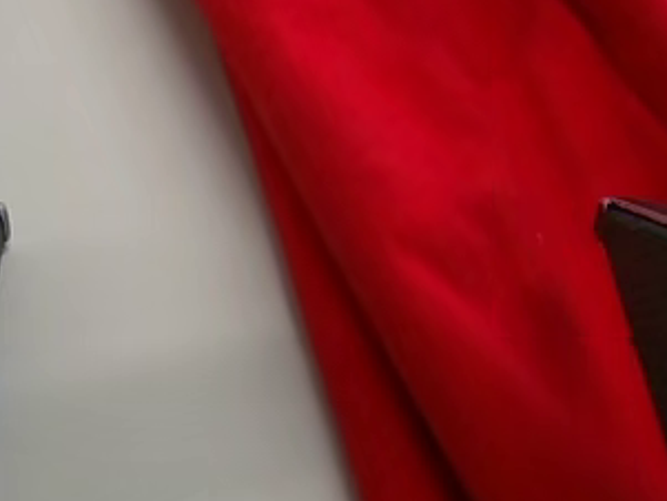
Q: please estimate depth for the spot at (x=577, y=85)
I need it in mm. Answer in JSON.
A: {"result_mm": 133}
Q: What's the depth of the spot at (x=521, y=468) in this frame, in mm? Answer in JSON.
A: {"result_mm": 97}
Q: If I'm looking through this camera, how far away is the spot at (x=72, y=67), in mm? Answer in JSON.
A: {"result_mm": 115}
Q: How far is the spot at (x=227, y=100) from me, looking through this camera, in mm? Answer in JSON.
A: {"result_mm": 123}
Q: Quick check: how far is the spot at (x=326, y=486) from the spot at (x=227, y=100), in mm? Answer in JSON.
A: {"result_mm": 54}
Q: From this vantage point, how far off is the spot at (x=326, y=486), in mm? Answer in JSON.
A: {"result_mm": 105}
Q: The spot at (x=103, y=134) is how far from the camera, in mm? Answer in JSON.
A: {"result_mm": 113}
